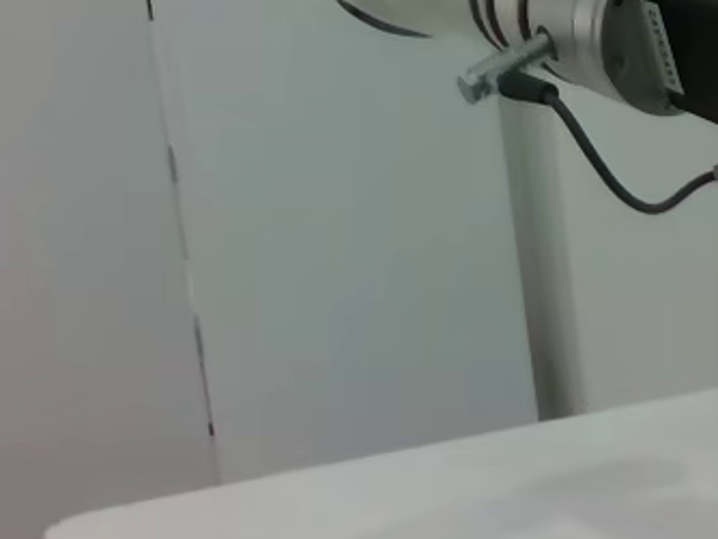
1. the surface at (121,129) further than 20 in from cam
yes
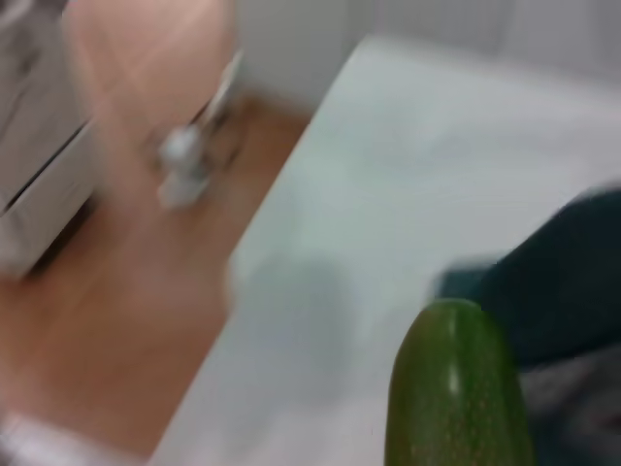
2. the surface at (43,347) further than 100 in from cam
no
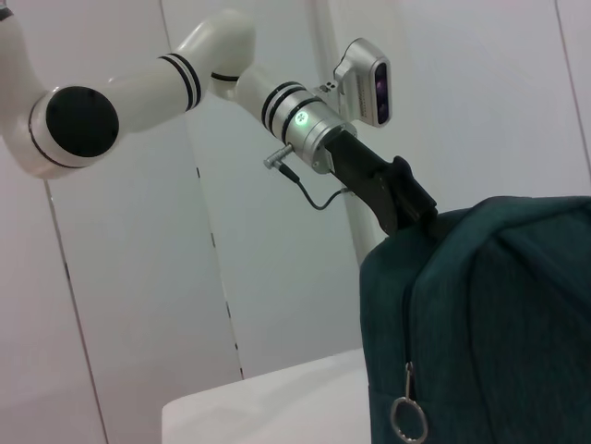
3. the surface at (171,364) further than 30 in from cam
yes
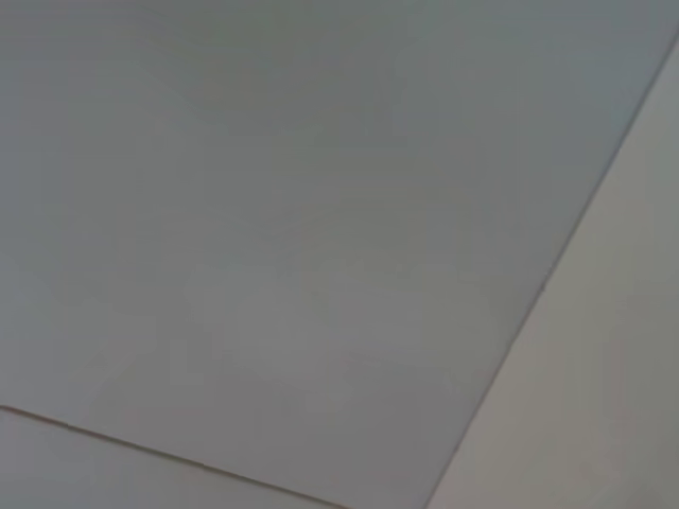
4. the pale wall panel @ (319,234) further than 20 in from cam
no
